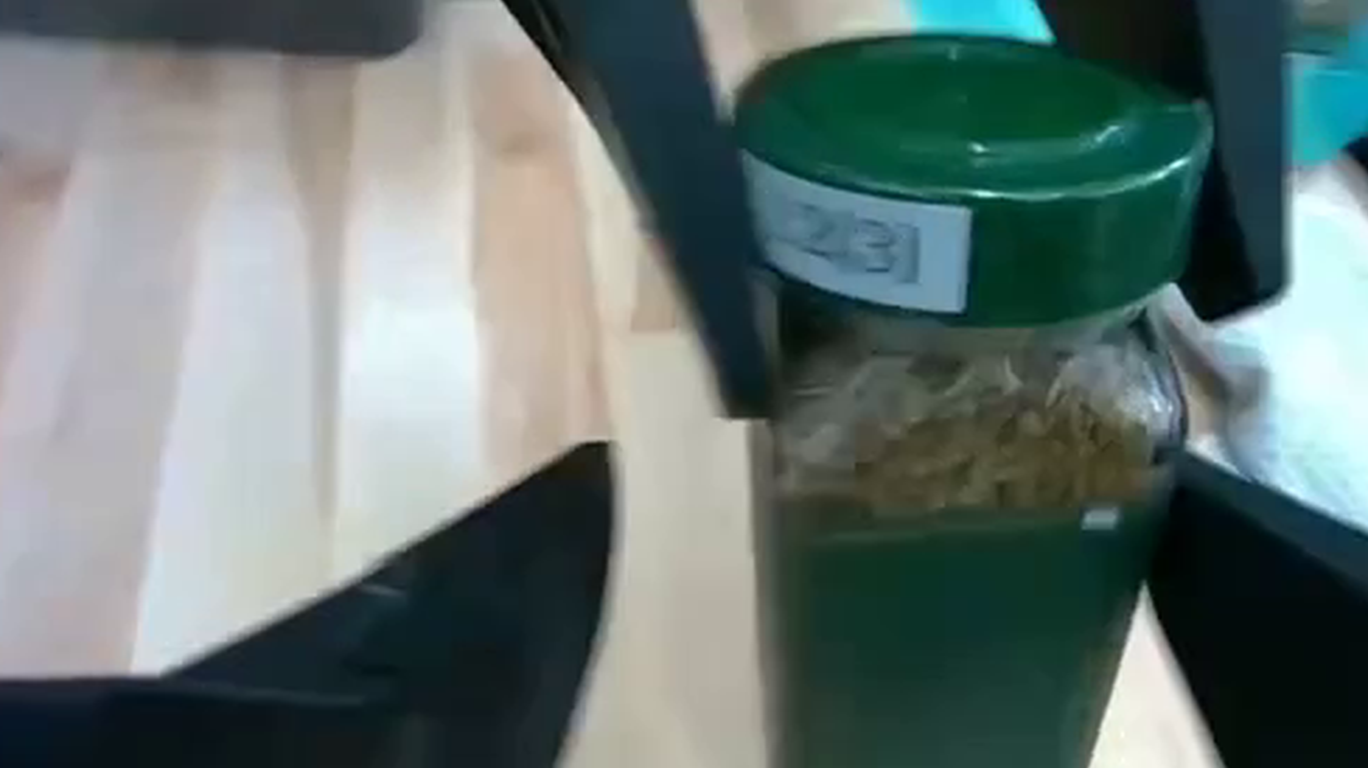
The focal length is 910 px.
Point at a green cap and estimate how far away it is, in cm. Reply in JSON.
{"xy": [974, 172], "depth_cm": 7.1}
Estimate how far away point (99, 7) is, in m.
0.351
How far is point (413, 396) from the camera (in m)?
0.302
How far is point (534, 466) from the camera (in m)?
0.298
